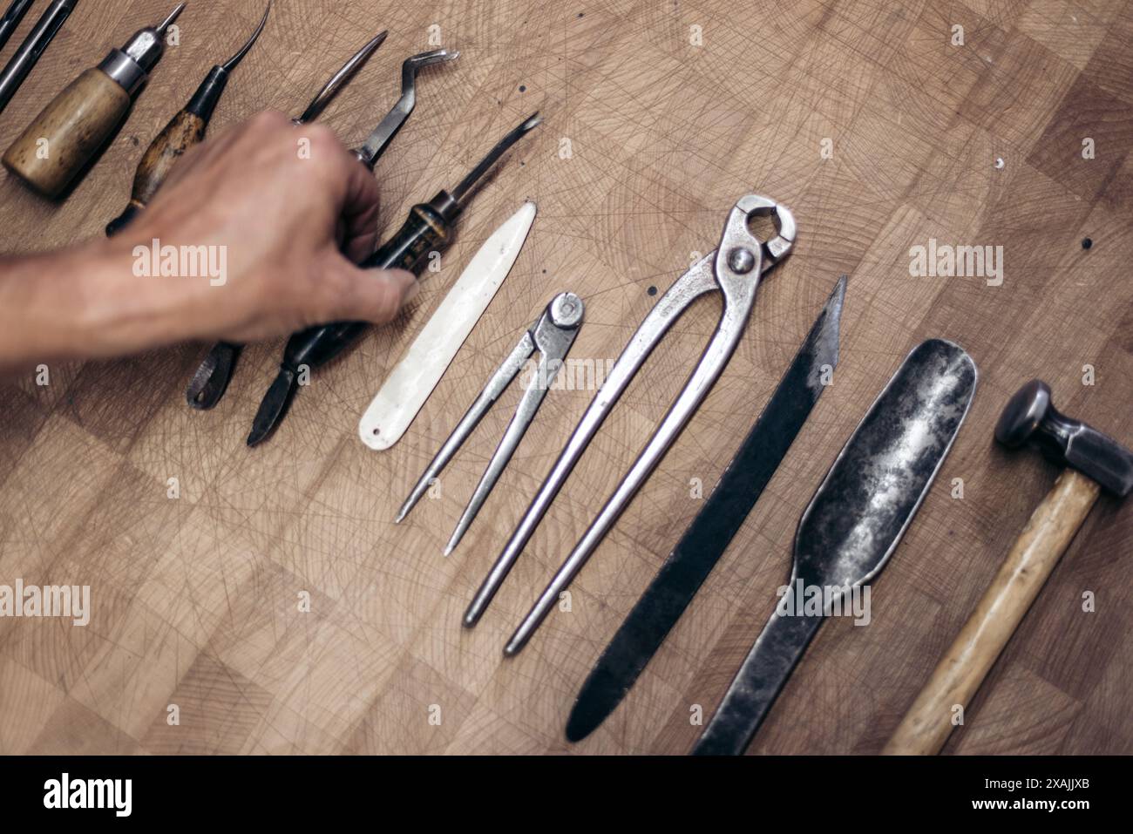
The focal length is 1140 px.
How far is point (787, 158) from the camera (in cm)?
56.4
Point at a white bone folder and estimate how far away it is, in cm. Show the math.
Pixel: (444, 333)
Opposite edges: (367, 444), (532, 204)
Size in the image = sqrt((532 - 367)^2 + (444 - 204)^2) = 291 px
Actual size ≈ 14.3 cm
Depth = focal length * actual size / size in the image = 1140 * 14.3 / 291 = 56.0 cm
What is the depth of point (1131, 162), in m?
0.562
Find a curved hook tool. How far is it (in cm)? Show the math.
Pixel: (401, 105)
Opposite edges: (362, 163), (437, 49)
Size in the image = sqrt((437 - 362)^2 + (163 - 49)^2) = 136 px
Actual size ≈ 6.7 cm
Depth = focal length * actual size / size in the image = 1140 * 6.7 / 136 = 56.2 cm
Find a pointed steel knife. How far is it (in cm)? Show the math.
Pixel: (713, 524)
Opposite edges: (577, 738), (845, 279)
Size in the image = sqrt((845 - 577)^2 + (738 - 279)^2) = 532 px
Actual size ≈ 25.6 cm
Depth = focal length * actual size / size in the image = 1140 * 25.6 / 532 = 54.9 cm
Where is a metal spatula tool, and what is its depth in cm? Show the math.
Pixel: (852, 523)
Opposite edges: (713, 754), (958, 346)
Size in the image = sqrt((958 - 713)^2 + (754 - 346)^2) = 476 px
Actual size ≈ 22.6 cm
Depth = focal length * actual size / size in the image = 1140 * 22.6 / 476 = 54.1 cm
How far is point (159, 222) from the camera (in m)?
0.497
